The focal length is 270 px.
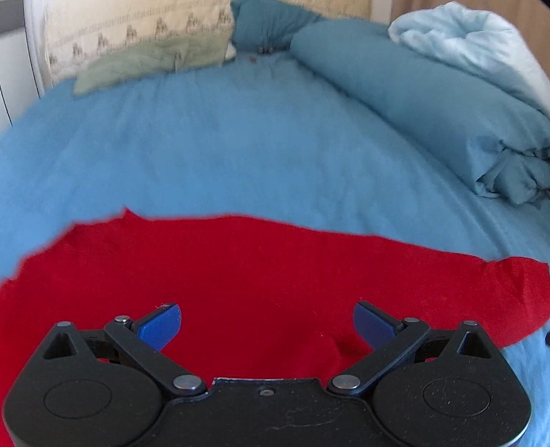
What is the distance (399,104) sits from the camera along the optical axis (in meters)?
0.439

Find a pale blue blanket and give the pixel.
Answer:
[468, 43]

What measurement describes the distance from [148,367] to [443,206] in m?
0.380

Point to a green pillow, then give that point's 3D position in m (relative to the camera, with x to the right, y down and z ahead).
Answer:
[154,61], at (-0.428, -0.602, 0.776)

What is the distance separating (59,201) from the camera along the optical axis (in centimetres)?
30.3

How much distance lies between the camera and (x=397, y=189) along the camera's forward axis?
338 millimetres

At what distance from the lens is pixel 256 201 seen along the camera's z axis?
0.316 metres

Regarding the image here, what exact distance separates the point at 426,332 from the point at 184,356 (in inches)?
6.62

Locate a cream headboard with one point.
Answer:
(125, 25)

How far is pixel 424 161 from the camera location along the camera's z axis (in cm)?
39.1

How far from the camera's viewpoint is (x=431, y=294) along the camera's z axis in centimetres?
23.0

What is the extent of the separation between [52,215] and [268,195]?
1.010ft

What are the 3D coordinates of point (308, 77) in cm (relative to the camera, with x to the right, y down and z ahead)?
(10.3, -44.0, 71.5)

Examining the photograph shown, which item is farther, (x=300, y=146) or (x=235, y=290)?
(x=300, y=146)

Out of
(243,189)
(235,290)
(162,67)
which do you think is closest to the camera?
(235,290)

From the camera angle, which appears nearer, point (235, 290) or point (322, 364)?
point (322, 364)

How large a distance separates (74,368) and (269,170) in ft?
1.096

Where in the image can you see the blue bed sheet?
[216, 144]

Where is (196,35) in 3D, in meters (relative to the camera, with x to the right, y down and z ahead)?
(-0.304, -0.763, 0.847)

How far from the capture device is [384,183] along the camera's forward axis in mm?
346

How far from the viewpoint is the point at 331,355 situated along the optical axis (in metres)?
0.185
